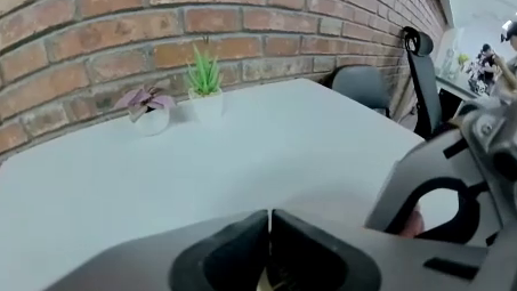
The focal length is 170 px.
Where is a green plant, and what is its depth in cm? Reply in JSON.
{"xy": [204, 77], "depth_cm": 25.0}
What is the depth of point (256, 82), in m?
0.426
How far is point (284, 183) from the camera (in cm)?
18.9
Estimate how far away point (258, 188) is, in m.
0.181
